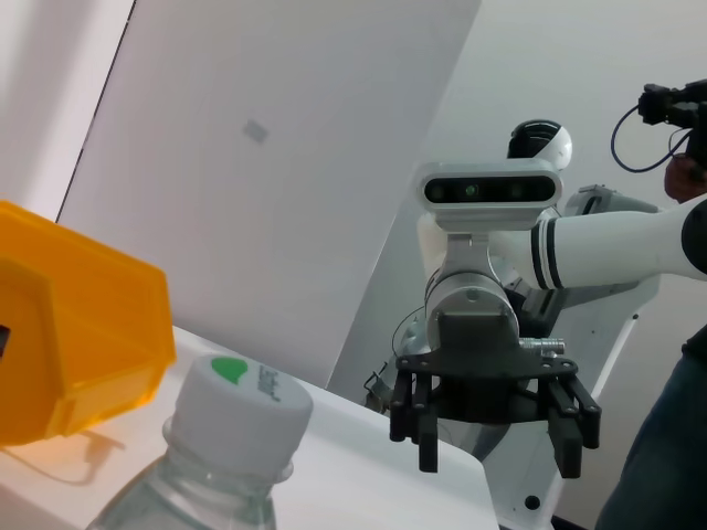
Input: whether the spot at (505, 440) is farther from the viewer than the spot at (327, 292)
Output: Yes.
Input: For my depth test, please say which of the spot at (391, 318) and the spot at (430, 72) is the farther object.
Output: spot at (391, 318)
Input: which one closer to camera, the spot at (409, 258) or the spot at (613, 317)?
Output: spot at (613, 317)
Input: Find the distance between the spot at (482, 52) and the camera. Report lengths in m. Just the number.
Output: 2.55
